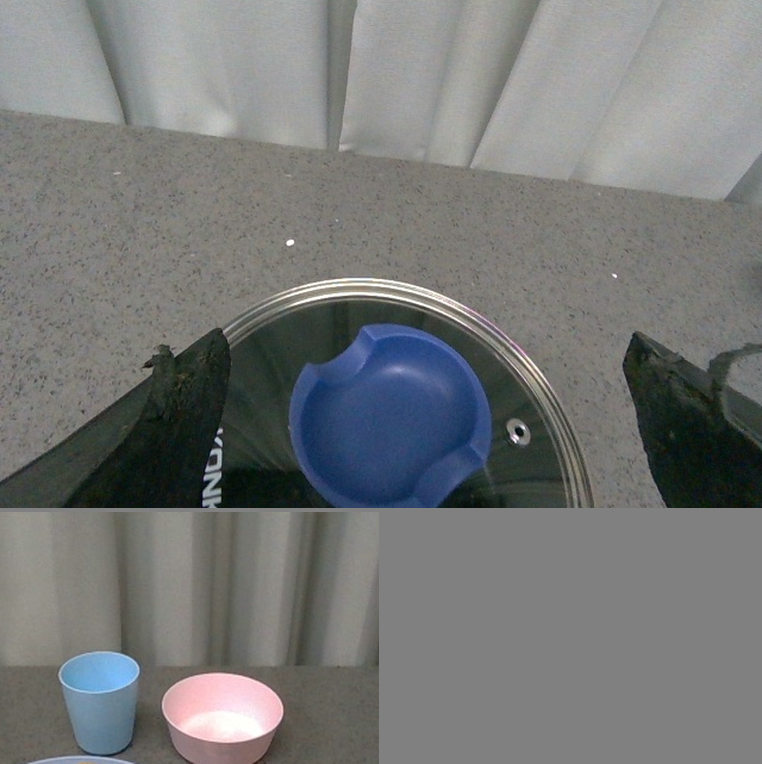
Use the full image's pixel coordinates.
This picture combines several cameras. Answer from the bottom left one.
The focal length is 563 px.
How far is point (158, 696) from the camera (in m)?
0.66
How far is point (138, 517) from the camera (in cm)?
64.7
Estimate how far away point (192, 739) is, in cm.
52.4
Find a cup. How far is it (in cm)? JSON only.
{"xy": [99, 701], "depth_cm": 51.8}
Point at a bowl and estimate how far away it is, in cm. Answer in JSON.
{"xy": [223, 719], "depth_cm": 60.3}
